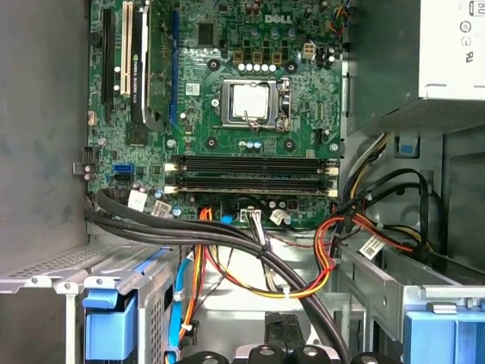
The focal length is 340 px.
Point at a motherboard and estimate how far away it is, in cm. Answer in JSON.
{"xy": [214, 113], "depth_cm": 32.7}
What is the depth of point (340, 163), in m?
0.340
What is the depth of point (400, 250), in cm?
31.5
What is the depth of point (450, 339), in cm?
17.9
